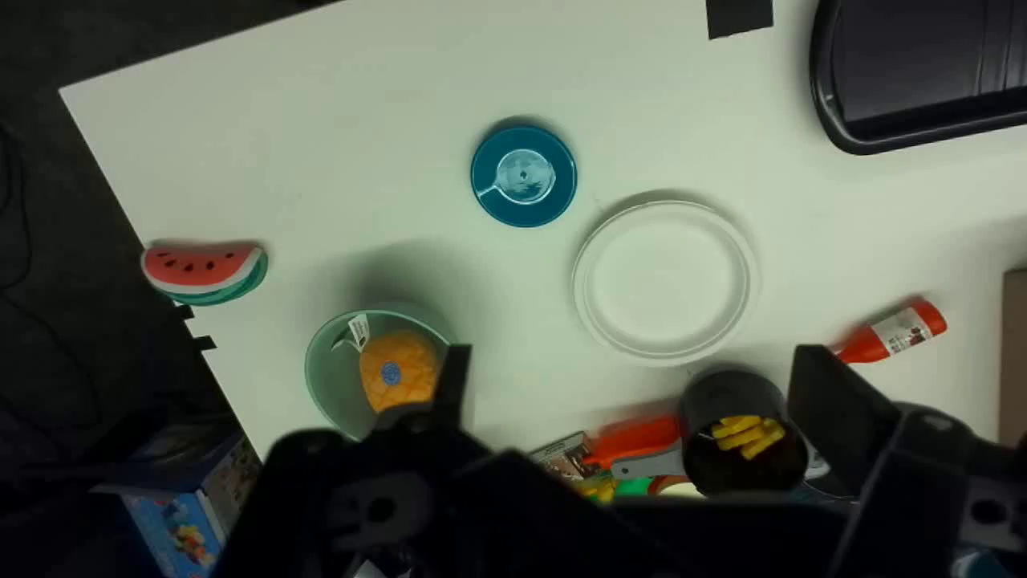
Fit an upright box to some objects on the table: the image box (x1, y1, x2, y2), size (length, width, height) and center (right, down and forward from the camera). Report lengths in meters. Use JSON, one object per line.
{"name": "watermelon slice toy", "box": [141, 243, 268, 306], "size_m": [0.132, 0.049, 0.051], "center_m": [-0.317, -0.018, 0.614]}

